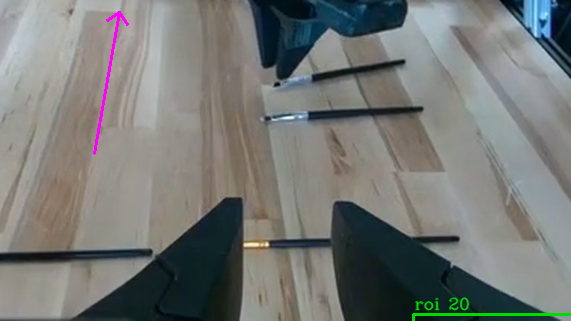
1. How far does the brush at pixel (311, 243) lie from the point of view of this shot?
31.6 cm
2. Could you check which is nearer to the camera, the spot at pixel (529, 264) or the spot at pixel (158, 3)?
The spot at pixel (529, 264)
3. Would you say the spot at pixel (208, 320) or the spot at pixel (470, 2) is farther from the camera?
The spot at pixel (470, 2)
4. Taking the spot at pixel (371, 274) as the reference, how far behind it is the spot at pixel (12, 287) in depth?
18.1 cm
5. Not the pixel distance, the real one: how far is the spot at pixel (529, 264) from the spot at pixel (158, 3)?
40.6 cm
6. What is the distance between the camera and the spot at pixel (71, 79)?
39.3 cm
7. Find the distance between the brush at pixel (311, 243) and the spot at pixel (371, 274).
23.6 cm
